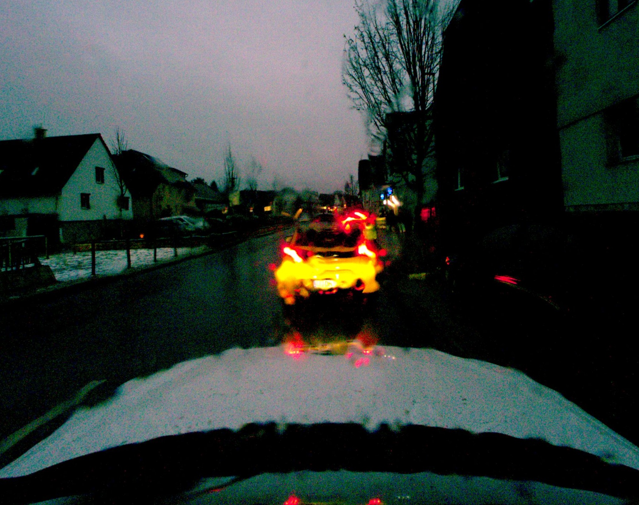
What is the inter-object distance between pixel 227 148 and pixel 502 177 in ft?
59.4

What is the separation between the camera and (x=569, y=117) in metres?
7.82

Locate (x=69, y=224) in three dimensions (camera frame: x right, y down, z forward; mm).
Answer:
(-19721, -2192, 27168)

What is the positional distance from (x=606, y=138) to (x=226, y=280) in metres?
8.89

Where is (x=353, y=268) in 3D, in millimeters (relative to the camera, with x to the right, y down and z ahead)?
(571, 252, 5883)

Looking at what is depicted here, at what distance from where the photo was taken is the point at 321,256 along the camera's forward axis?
5.84 meters

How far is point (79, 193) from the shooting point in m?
28.3

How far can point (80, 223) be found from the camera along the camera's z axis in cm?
2829

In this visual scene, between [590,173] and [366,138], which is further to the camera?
[366,138]

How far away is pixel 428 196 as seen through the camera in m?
22.9

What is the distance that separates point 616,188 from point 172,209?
49885 millimetres

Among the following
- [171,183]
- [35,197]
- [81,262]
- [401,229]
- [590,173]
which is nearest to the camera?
[590,173]

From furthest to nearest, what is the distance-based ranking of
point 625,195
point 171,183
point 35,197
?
1. point 171,183
2. point 35,197
3. point 625,195

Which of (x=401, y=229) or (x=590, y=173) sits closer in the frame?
(x=590, y=173)

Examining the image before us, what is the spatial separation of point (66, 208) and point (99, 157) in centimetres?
592

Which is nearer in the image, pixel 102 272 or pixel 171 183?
pixel 102 272

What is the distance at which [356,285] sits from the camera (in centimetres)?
578

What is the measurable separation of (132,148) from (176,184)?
3331 cm

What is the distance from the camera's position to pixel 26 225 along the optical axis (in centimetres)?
2360

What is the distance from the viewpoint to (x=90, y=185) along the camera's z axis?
2933cm

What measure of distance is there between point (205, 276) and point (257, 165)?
876 inches

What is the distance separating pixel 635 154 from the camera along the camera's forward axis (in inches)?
256

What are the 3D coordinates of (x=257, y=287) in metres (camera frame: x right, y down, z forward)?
(-1.37, 0.73, 7.68)
